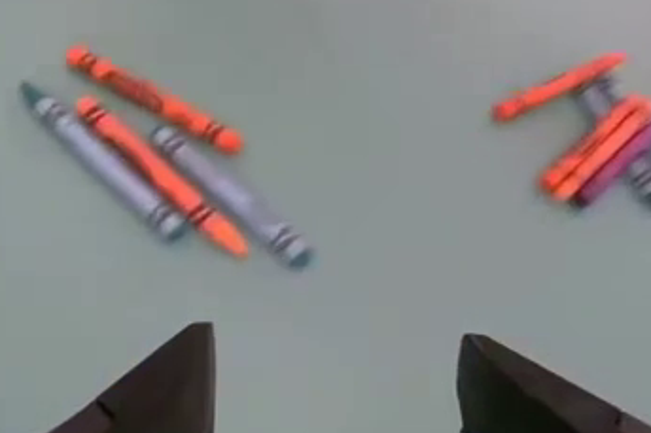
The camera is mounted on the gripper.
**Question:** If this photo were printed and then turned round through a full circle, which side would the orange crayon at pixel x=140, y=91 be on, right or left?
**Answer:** left

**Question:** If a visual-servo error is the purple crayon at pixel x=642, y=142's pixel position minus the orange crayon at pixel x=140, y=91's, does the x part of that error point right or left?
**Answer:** right

